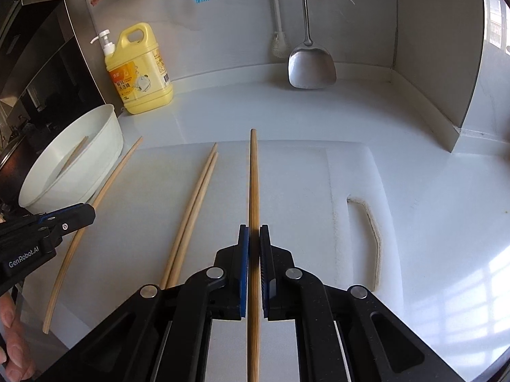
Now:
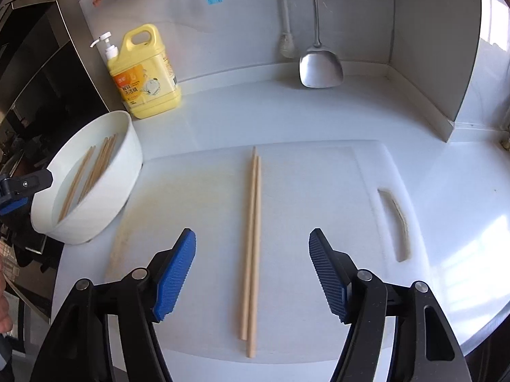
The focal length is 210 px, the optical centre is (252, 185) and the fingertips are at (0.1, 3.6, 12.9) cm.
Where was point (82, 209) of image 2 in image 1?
[53, 190]
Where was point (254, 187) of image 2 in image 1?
[201, 183]
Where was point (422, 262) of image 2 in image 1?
[394, 290]
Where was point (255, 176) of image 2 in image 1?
[206, 173]
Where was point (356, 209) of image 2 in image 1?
[314, 218]
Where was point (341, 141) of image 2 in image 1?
[316, 142]
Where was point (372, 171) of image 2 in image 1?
[345, 177]
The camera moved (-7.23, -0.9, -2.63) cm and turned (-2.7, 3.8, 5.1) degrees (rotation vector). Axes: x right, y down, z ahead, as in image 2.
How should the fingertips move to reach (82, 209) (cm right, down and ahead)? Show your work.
Match in image 1: (53, 190)
Lens distortion: too large to triangulate
Depth by eye ≈ 20.7 cm
Right of the camera ≈ -22.5 cm
Down from the camera ≈ 3.2 cm
From the fingertips = (right, down, depth) − fingertips = (-22.5, 3.2, 20.7) − (0.1, 3.6, 12.9) = (-22.6, -0.4, 7.8) cm
If I closed now, would that point be between the fingertips? no
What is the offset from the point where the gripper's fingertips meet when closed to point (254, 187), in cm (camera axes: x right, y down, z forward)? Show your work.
Match in image 1: (201, 183)
Lens distortion: small
Corrected for the turn = (201, 183) rotated by (2.7, -3.8, -5.1) degrees = (186, 178)
Shift in x = 186 − 254 = -68 px
Pixels from centre = 186 − 252 = -66 px
Depth = (focal length × move right − pixels from centre × move ahead) / shift = (210 × (-7.23) − (-66) × (-2.63)) / (-68) = (-1518.3 − 173.58) / (-68) = -1691.88 / (-68) = 24.9 cm
Right of the camera = (x − centre x) × depth / focal length = (254 − 252) × 24.9 / 210 = 0.2 cm
Down from the camera = (y − centre y) × depth / focal length = (187 − 185) × 24.9 / 210 = 0.2 cm
From the fingertips = (right, down, depth) − fingertips = (0.2, 0.2, 24.9) − (0.1, 3.6, 12.9) = (0.1, -3.4, 12.0) cm
If I closed now, would that point be between the fingertips? no
